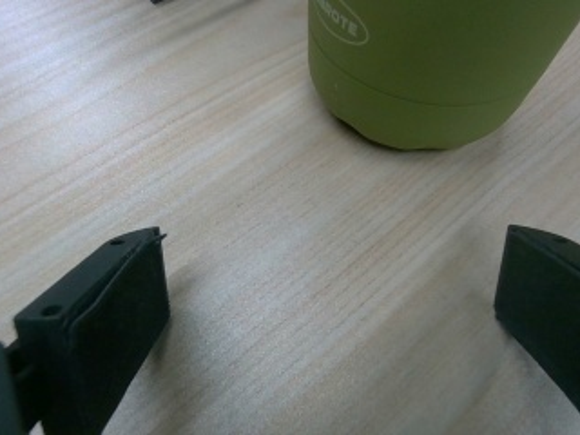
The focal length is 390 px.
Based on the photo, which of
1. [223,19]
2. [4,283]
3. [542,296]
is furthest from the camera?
[223,19]

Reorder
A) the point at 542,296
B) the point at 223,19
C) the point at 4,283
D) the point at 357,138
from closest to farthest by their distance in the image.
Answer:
1. the point at 542,296
2. the point at 4,283
3. the point at 357,138
4. the point at 223,19

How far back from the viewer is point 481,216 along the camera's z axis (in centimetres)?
11.3

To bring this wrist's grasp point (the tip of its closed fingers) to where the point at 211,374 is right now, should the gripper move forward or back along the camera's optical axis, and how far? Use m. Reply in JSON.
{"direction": "back", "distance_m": 0.019}

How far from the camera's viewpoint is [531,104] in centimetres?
13.4

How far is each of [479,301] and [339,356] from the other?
3.9cm

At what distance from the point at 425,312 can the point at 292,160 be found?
0.194ft

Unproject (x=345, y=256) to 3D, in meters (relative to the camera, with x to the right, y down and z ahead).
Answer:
(0.015, 0.011, 0.108)

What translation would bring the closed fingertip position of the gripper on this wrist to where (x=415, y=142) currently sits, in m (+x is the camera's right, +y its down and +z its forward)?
(0.024, -0.030, 0.001)

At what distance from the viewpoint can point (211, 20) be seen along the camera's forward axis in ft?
0.52

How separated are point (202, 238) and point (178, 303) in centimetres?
1.9

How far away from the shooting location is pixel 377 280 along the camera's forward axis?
4.10 inches

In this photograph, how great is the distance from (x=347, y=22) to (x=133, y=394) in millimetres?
101

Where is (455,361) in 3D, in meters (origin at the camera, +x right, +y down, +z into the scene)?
(0.040, 0.035, 0.094)

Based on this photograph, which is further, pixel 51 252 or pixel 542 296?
pixel 51 252

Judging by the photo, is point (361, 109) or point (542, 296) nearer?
point (542, 296)

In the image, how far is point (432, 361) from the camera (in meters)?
0.09

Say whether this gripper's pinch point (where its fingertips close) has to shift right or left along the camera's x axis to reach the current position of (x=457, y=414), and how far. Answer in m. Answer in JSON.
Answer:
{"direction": "right", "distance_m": 0.026}

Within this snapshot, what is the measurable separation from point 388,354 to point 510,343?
0.03 m

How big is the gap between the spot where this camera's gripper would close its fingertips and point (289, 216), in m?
0.01

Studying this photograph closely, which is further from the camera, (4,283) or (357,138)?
(357,138)

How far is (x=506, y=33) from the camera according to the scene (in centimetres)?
8.0

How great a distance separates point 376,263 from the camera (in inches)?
4.18

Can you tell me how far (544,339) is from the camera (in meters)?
0.07

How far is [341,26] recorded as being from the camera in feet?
0.31

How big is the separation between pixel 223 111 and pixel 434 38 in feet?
0.24

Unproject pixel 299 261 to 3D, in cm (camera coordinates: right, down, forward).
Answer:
(0.3, 1.2, 10.7)
